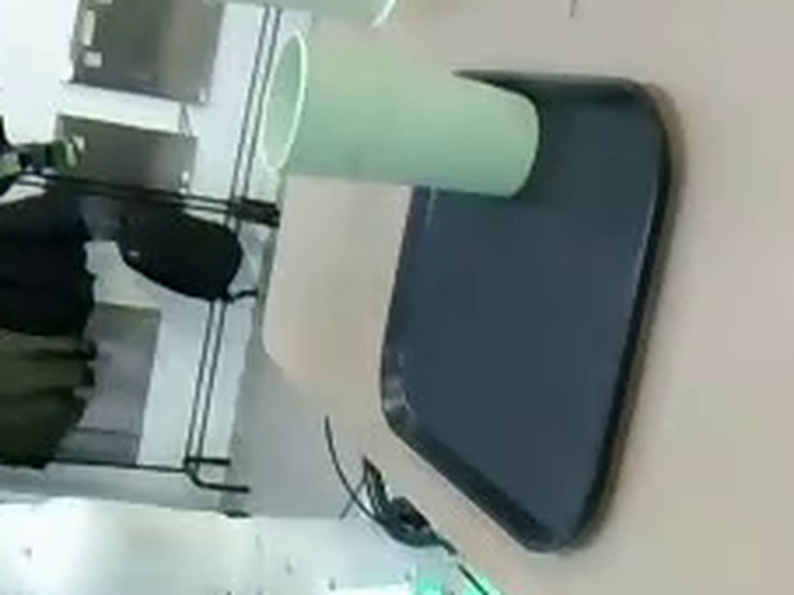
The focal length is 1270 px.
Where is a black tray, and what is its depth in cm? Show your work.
Pixel: (536, 309)
Endpoints: (480, 508), (566, 79)
Size in the image = √((566 - 480)² + (508 - 79)²) = 438 px
True size ≈ 26.7 cm
Distance from the camera = focal length · true size / size in the image = 1270 · 26.7 / 438 = 77.4 cm
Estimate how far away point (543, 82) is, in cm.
76.1
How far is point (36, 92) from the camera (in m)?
4.370
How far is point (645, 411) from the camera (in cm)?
63.5
